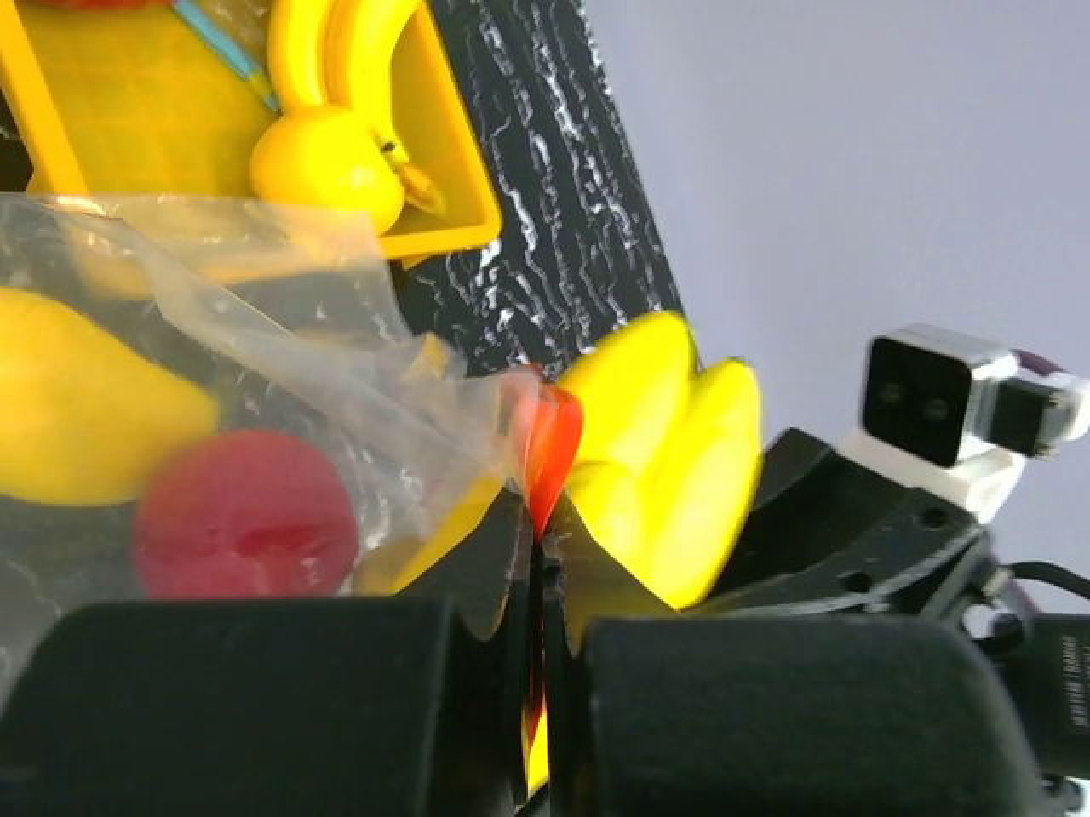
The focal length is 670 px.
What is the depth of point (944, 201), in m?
0.594
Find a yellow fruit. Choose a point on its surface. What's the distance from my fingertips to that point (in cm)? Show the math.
Where the fingertips would meet: at (539, 501), depth ≈ 14.9 cm
Yellow fruit: at (315, 160), depth ≈ 34.1 cm
Forward = object depth - fingertip depth = 34.1 - 14.9 = 19.2 cm
Right of the fingertips ≈ -11.8 cm
Down from the fingertips ≈ -15.1 cm
Total distance = sqrt(forward^2 + right^2 + down^2) = sqrt(19.2^2 + (-11.8)^2 + (-15.1)^2) = 27.1 cm
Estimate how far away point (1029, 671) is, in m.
0.234
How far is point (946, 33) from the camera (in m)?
0.557
